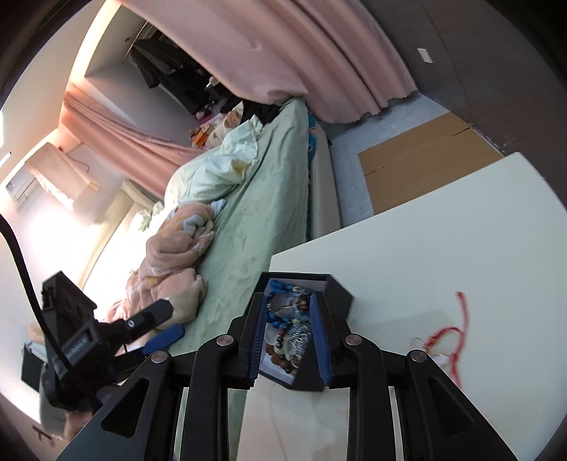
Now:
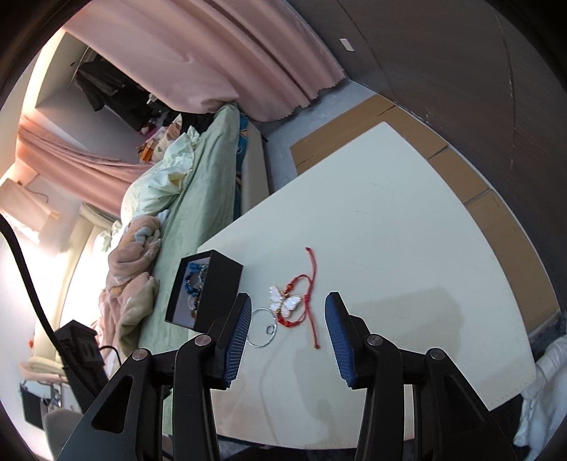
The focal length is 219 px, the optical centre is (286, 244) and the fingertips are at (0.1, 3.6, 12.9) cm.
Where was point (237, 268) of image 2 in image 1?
[347, 300]
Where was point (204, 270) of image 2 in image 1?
[302, 298]
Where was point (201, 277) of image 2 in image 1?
[298, 307]
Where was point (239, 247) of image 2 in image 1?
[342, 269]
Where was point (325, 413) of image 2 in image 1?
out of view
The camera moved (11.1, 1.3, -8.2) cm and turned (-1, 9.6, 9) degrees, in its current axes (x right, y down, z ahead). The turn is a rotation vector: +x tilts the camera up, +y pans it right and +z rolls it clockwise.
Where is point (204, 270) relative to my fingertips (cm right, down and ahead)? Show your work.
Match in image 1: (302, 298)
Lens distortion: too large to triangulate
Estimated depth ≈ 31.5 cm
Right of the camera ≈ -12.5 cm
Down from the camera ≈ 4.1 cm
From the fingertips = (right, down, depth) − fingertips = (-12.5, 4.1, 31.5) − (0.1, 3.6, 12.9) = (-12.6, 0.5, 18.6) cm
Would closing now pinch that exact spot? no
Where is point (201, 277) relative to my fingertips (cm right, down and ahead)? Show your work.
Match in image 1: (298, 307)
Lens distortion: too large to triangulate
Estimated depth ≈ 30.5 cm
Right of the camera ≈ -12.6 cm
Down from the camera ≈ 4.9 cm
From the fingertips = (right, down, depth) − fingertips = (-12.6, 4.9, 30.5) − (0.1, 3.6, 12.9) = (-12.7, 1.3, 17.6) cm
Would closing now pinch that exact spot? no
